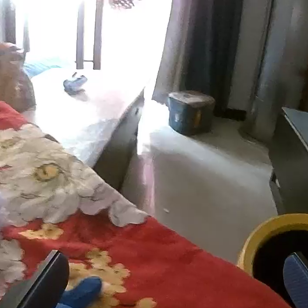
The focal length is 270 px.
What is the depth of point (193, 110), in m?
1.766
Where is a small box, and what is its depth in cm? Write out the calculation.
Pixel: (192, 112)
Endpoints: (168, 113), (213, 113)
Size in pixels = 213 − 168 = 45 px
True size ≈ 31.7 cm
Distance = focal length × true size ÷ size in pixels = 270 × 31.7 ÷ 45 = 190.2 cm
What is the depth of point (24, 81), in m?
0.883
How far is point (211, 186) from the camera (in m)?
1.404
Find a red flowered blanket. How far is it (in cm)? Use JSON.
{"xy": [179, 287], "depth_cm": 23.3}
